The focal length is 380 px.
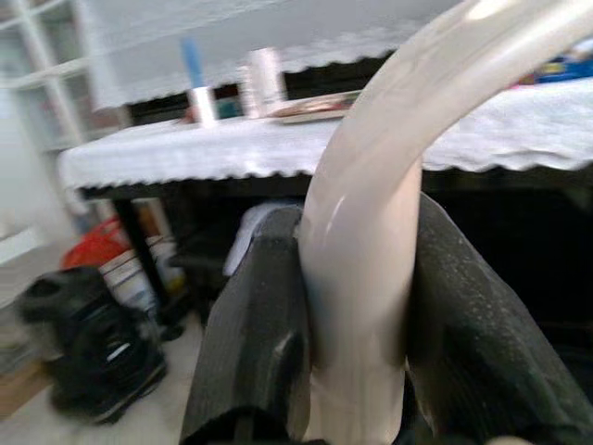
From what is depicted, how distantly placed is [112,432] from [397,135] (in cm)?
119.1

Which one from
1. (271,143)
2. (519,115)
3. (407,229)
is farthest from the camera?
(271,143)

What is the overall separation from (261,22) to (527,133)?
0.67 meters

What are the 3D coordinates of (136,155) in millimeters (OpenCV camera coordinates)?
(-393, -151, 914)

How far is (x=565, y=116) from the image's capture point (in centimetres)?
53.8

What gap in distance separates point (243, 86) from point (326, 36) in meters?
0.23

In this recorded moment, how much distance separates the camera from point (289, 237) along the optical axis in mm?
70

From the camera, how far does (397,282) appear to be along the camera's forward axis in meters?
0.06

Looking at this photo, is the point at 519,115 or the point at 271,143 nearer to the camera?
the point at 519,115

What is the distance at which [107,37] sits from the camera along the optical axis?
3.800 ft

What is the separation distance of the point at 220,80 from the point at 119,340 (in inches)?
29.50

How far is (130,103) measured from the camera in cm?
123.5

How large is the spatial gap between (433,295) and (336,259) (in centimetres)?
1.6

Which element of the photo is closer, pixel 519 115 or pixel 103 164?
pixel 519 115

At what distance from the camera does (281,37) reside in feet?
3.04

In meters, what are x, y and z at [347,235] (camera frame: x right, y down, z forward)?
(0.008, 0.003, 0.060)

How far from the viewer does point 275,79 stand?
83.8cm

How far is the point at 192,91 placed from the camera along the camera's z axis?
88.2 centimetres

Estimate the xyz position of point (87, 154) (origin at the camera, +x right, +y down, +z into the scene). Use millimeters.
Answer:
(-557, -166, 993)

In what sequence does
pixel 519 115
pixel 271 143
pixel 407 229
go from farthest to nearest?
pixel 271 143 > pixel 519 115 > pixel 407 229

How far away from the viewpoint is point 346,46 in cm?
86.6

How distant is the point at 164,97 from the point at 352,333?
1.24 m

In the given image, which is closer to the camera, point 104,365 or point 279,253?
point 279,253
